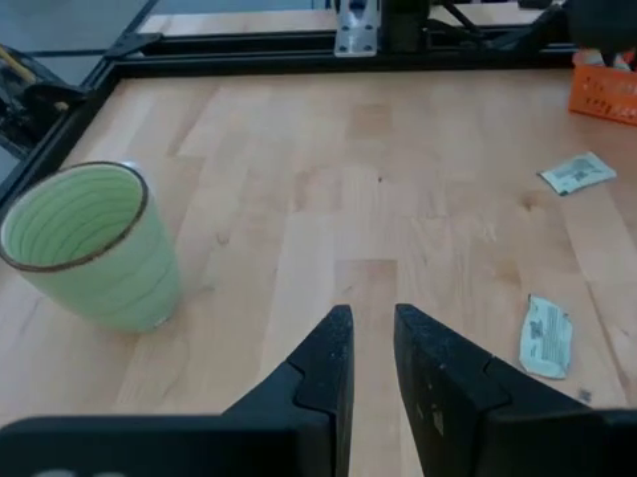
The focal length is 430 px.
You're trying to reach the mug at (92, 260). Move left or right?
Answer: Left.
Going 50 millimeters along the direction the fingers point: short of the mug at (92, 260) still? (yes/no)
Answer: Yes.
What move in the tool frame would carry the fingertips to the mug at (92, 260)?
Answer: 139 millimeters to the left, then 33 millimeters down, then 117 millimeters forward.
